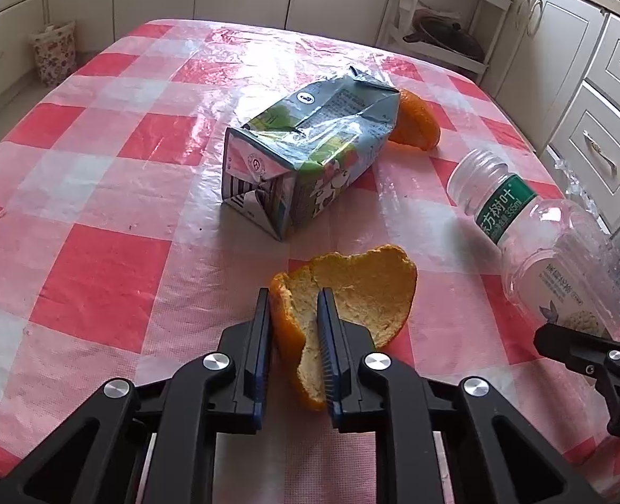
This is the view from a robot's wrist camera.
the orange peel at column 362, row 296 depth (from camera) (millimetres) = 127
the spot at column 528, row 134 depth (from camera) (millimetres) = 782
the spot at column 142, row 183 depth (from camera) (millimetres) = 157
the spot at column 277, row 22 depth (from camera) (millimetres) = 1006
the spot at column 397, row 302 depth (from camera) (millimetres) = 126
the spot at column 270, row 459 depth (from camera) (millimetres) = 93
